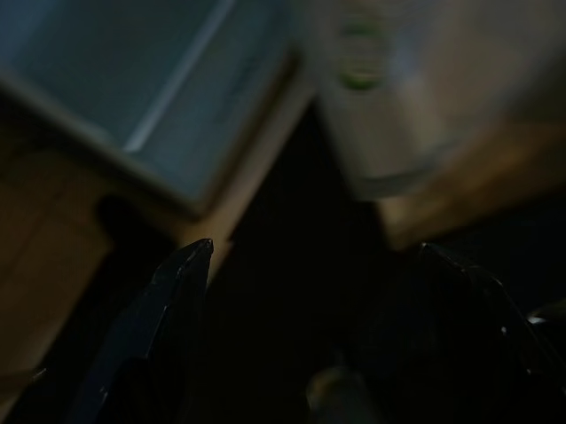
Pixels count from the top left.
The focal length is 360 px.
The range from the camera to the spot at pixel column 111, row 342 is 63 mm.
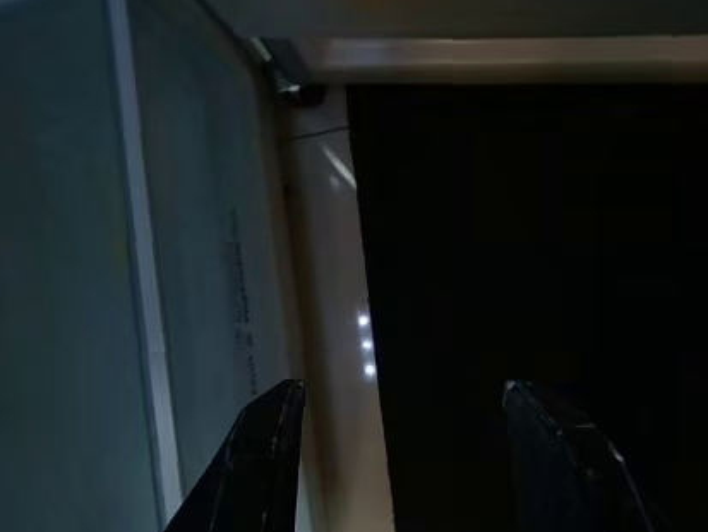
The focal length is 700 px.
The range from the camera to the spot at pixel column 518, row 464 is 103 mm.
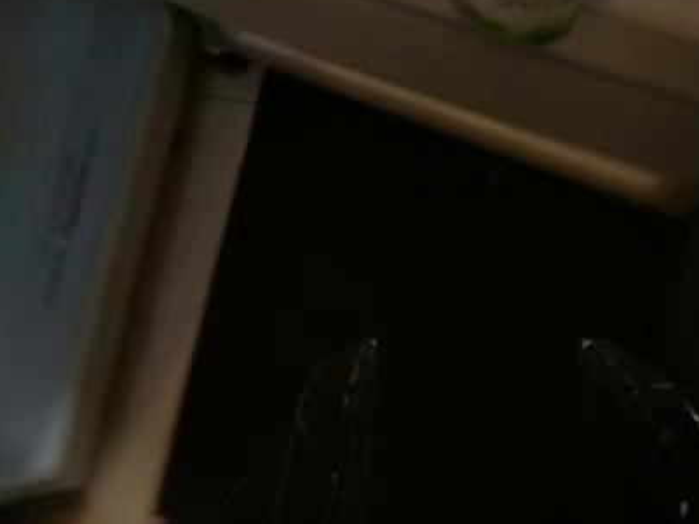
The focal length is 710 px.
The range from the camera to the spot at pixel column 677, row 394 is 81 mm.
